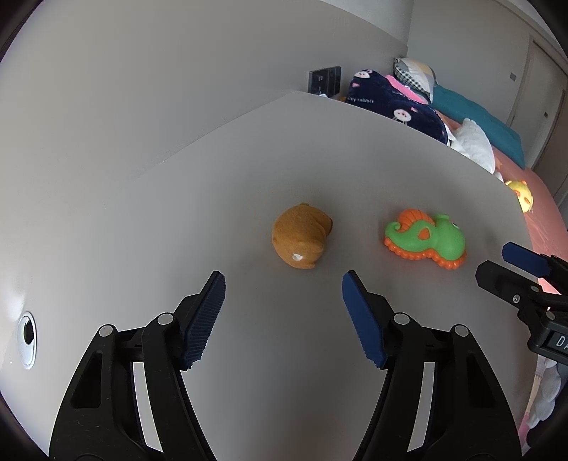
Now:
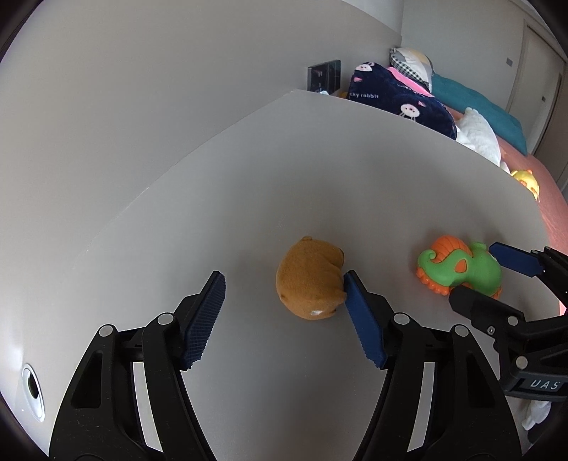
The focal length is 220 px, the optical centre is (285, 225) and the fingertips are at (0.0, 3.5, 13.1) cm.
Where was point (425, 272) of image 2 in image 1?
[391, 241]
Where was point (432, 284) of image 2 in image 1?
[399, 251]
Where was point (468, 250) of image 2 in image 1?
[431, 220]
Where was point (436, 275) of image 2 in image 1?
[401, 242]
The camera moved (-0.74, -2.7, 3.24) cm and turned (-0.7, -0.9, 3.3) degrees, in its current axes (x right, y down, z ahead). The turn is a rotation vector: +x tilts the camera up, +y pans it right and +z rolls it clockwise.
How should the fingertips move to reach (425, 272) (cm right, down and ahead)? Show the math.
In image 1: (391, 241)
Lens distortion: too large to triangulate
Depth ~ 11.7 cm
Right of the camera ~ 8.9 cm
Down from the camera ~ 3.0 cm
Offset = (right, down, depth) - fingertips = (8.9, 3.0, 11.7) - (0.0, 3.5, 13.1) = (8.9, -0.5, -1.4) cm
Between the fingers? no
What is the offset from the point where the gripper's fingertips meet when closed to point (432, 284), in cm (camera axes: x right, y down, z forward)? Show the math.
In image 1: (399, 251)
Lens distortion: too large to triangulate
Depth ~ 11.3 cm
Right of the camera ~ 9.4 cm
Down from the camera ~ 3.8 cm
Offset = (right, down, depth) - fingertips = (9.4, 3.8, 11.3) - (0.0, 3.5, 13.1) = (9.4, 0.3, -1.8) cm
Between the fingers? no
